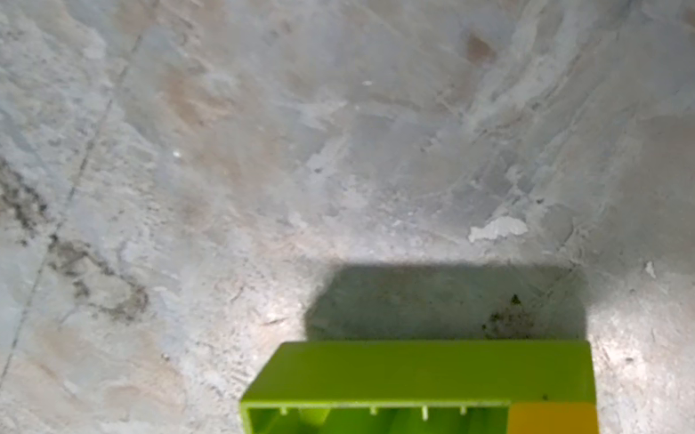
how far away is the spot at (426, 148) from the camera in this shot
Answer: Close to 4.5 inches.
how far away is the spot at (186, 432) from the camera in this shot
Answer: Close to 6.0 inches.
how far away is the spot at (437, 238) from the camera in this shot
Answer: Close to 4.7 inches.
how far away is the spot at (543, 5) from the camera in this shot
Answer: Close to 4.0 inches.
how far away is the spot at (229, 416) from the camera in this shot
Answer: Close to 5.9 inches.
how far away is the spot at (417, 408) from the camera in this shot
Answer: Close to 4.6 inches.
